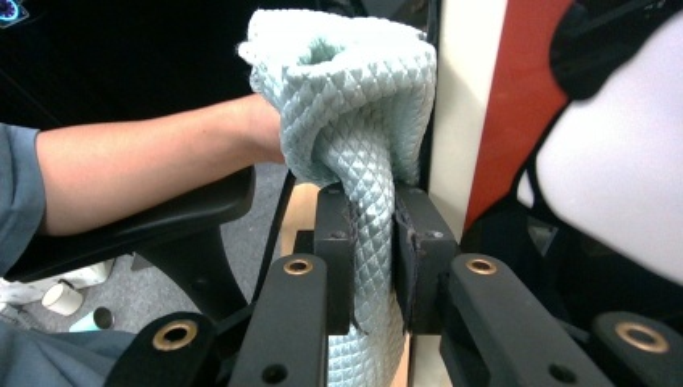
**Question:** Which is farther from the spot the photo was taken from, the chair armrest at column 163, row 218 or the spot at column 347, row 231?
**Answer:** That would be the chair armrest at column 163, row 218.

